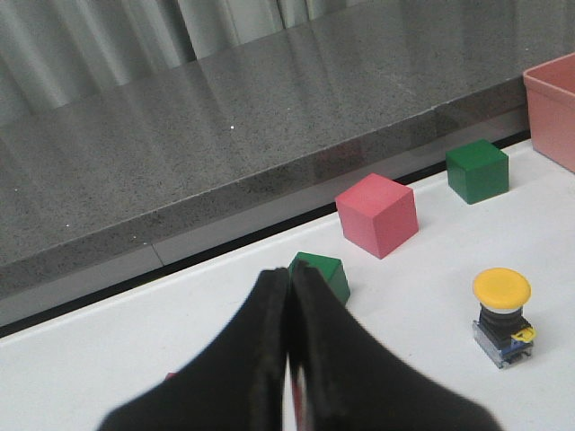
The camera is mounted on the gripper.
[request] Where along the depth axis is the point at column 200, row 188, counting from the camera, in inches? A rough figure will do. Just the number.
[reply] 20
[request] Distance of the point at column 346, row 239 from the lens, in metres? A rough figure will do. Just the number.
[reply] 0.52
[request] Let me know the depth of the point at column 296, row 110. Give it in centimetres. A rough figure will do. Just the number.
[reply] 63
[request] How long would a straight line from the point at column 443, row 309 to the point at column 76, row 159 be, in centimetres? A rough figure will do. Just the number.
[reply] 59
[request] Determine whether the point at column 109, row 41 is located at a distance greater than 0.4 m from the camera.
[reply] Yes.
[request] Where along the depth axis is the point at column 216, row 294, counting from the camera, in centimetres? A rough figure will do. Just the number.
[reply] 51
